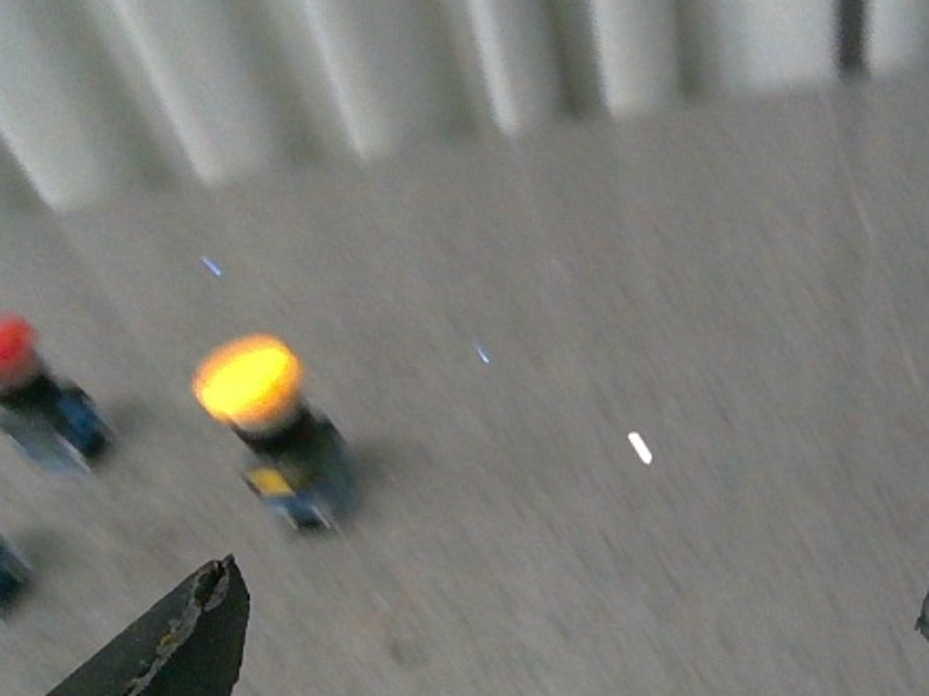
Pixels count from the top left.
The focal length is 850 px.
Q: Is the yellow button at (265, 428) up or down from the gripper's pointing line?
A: down
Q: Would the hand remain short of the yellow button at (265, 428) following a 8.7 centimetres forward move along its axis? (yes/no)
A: yes
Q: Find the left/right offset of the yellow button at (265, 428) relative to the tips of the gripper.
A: 9.4 centimetres left
